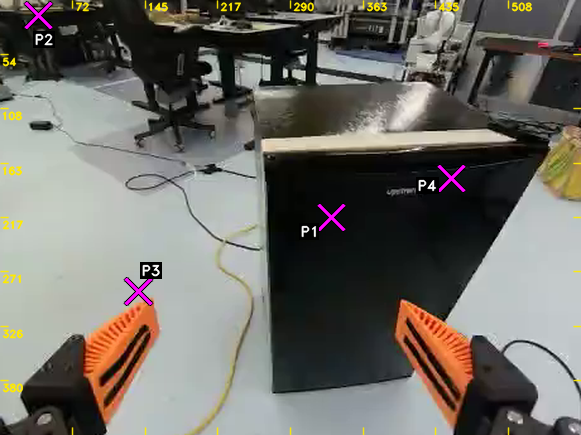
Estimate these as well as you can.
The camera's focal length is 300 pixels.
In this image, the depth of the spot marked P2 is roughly 377.6 centimeters.
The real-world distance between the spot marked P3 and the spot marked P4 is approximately 120.2 centimeters.
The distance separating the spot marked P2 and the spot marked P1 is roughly 523.0 centimeters.
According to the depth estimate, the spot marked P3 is 121.0 centimeters from the camera.
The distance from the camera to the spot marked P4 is 51.1 centimeters.
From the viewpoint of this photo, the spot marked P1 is 52.2 centimeters away.
